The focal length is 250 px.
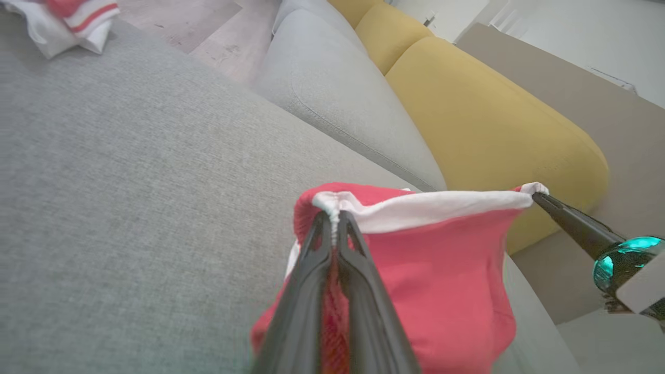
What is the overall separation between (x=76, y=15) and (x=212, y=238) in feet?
0.62

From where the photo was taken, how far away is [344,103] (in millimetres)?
566

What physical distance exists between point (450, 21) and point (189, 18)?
1619mm

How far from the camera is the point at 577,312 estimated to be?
77.0 cm

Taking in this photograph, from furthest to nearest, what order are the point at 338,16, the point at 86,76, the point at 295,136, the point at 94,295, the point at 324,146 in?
the point at 338,16, the point at 324,146, the point at 295,136, the point at 86,76, the point at 94,295

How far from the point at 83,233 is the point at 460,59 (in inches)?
50.27

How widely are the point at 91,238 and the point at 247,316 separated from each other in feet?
0.26

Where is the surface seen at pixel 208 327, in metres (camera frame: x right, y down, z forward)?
(-0.059, 0.061, 0.118)

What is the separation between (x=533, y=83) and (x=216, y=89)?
1.30 meters

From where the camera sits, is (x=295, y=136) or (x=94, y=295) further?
(x=295, y=136)

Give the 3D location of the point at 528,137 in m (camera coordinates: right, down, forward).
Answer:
(0.519, -0.161, 0.661)

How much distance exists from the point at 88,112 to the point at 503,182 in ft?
2.61

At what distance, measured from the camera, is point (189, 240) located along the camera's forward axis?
13.7cm

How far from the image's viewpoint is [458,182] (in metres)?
0.77

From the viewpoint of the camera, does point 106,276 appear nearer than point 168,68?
Yes

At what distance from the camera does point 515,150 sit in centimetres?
67.4

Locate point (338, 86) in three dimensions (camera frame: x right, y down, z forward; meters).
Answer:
(0.013, -0.267, 0.604)

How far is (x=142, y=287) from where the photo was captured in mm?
112

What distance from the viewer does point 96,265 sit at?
10.6cm

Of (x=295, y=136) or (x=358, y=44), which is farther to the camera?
(x=358, y=44)

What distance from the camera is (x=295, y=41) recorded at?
0.76m

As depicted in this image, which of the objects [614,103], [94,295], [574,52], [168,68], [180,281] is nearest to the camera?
[94,295]

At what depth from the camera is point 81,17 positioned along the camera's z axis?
6.64 inches
